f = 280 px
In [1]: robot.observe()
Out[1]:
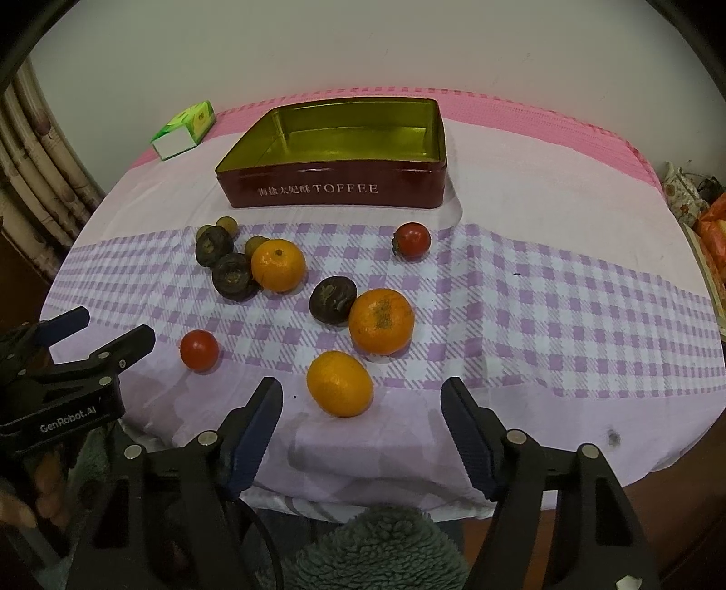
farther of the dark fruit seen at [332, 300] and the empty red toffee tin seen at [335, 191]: The empty red toffee tin.
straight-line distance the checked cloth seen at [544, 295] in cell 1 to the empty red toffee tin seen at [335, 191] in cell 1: 20.7 cm.
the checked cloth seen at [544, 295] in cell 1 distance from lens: 19.3 cm.
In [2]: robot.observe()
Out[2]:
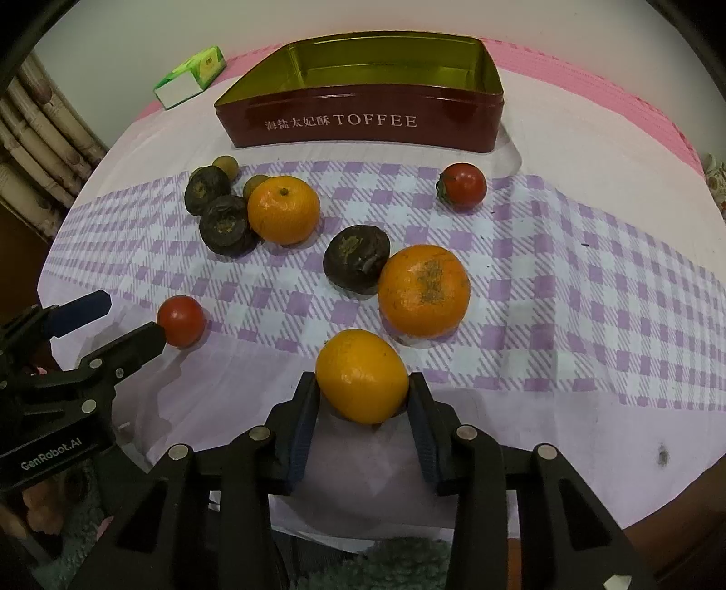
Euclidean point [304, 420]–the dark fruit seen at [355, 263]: 7.3 cm.
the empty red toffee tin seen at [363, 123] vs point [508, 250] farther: The empty red toffee tin seen at [363, 123].
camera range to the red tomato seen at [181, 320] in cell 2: 13.4 cm.
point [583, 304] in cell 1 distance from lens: 18.5 cm.
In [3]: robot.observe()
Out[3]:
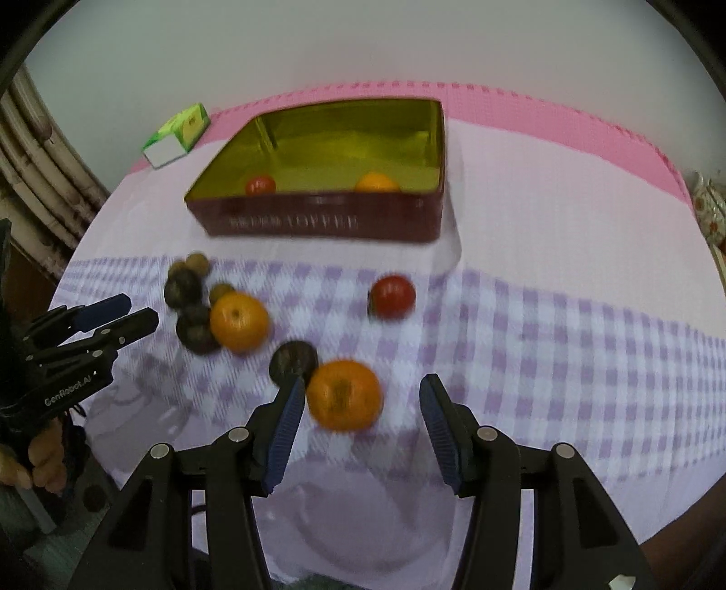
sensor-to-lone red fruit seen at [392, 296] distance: 16.8 cm.
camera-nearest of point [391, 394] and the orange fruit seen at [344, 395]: The orange fruit seen at [344, 395].
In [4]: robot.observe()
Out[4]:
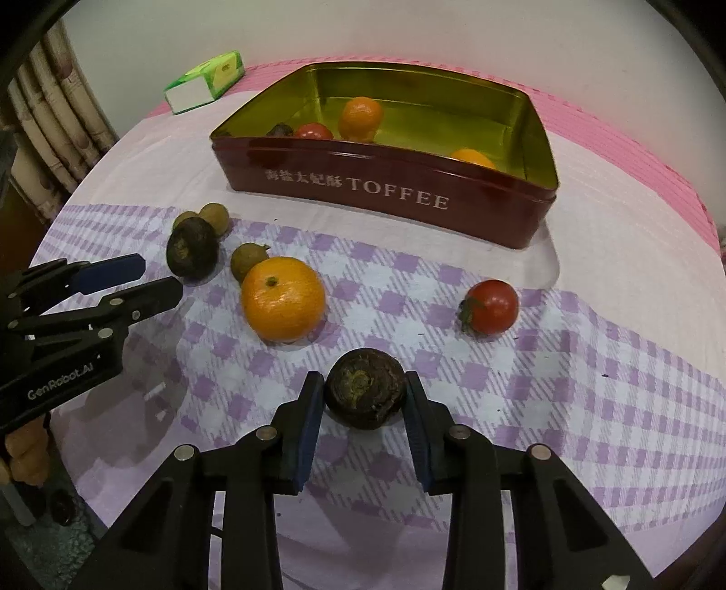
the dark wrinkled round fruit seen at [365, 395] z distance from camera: 10.4 cm.
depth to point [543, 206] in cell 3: 20.9 cm.
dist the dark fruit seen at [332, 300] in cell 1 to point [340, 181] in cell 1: 12.0 cm.
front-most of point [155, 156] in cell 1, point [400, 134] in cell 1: Point [400, 134] in cell 1.
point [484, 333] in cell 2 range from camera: 13.0 cm.
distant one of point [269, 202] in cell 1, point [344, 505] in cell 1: Point [269, 202] in cell 1.
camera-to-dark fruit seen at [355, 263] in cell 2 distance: 12.9 cm.
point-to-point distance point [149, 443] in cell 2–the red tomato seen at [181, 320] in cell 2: 9.3 cm.
